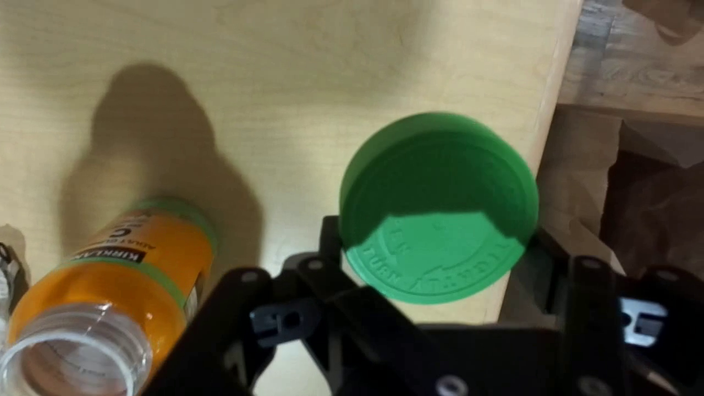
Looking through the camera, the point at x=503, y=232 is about 14.5 centimeters away.
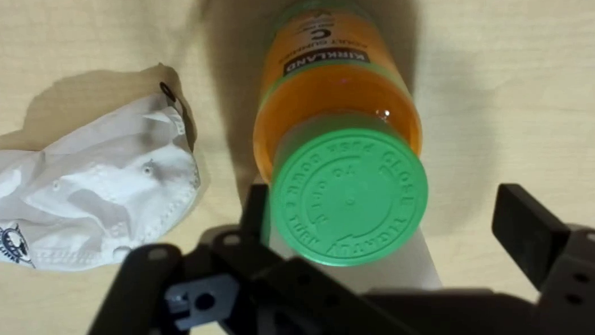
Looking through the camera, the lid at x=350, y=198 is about 18.9 centimeters away.
